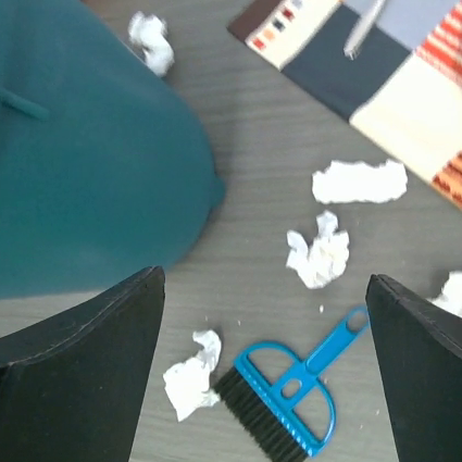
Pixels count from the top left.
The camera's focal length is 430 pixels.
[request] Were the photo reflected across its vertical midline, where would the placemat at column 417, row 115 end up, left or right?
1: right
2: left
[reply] 2
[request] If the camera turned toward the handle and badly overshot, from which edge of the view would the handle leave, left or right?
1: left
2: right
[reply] 1
